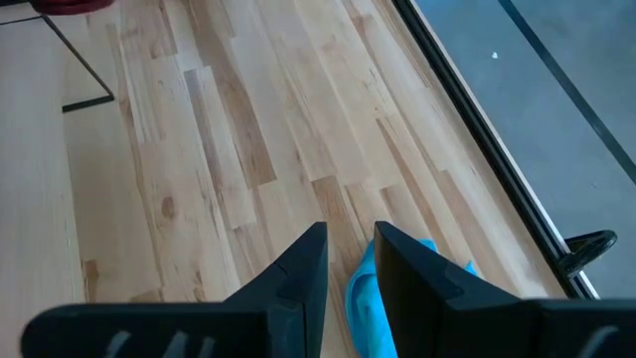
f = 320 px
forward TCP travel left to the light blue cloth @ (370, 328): 19.1cm
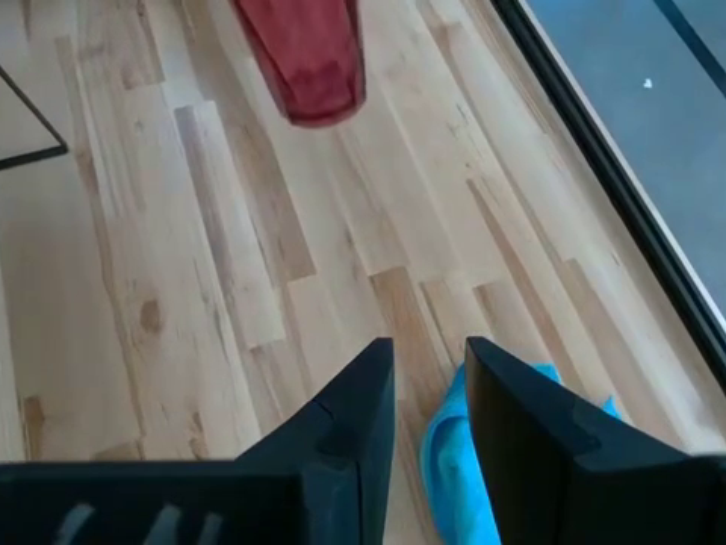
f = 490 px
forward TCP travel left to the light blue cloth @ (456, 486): 19.6cm
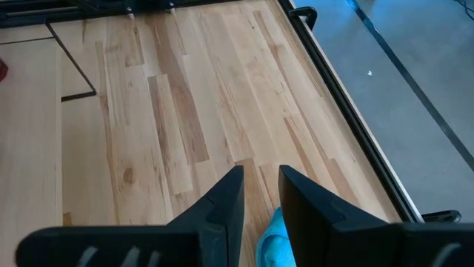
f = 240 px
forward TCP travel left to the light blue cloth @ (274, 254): 18.5cm
